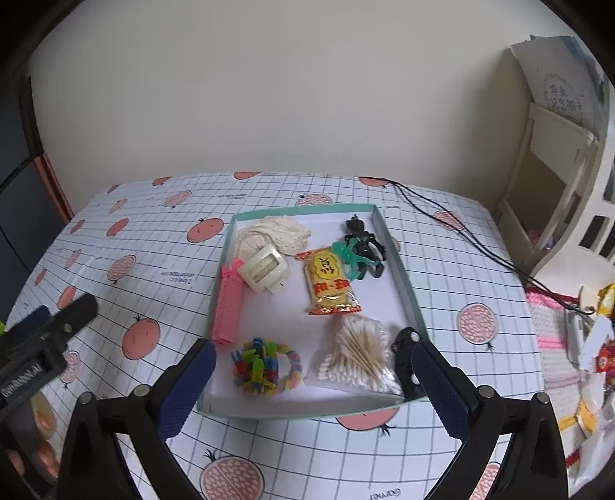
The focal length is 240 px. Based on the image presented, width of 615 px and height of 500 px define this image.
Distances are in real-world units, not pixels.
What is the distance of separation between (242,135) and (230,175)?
0.348 ft

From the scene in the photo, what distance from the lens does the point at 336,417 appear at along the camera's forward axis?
19.1 cm

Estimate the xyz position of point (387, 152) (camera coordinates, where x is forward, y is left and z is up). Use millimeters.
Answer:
(463, -170, 265)

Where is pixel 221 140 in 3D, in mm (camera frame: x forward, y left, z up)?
(508, 231, 334)

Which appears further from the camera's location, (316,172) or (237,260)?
(316,172)

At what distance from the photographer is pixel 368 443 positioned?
0.174 m

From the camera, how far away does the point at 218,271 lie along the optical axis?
29.6 cm

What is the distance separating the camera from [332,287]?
0.255m

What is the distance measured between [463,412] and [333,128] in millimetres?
535

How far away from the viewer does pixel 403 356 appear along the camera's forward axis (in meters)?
0.209

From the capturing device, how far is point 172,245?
359mm

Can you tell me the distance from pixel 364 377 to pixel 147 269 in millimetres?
362

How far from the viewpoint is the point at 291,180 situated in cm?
47.3

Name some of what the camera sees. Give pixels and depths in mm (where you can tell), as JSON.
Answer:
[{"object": "lacy cream cloth", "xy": [273, 235], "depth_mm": 282}, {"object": "black toy car", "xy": [408, 362]}, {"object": "teal tray", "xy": [417, 308], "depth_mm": 236}]

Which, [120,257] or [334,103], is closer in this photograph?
[120,257]

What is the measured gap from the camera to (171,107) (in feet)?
1.474

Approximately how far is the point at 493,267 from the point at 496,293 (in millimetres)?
55

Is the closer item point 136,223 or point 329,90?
point 329,90
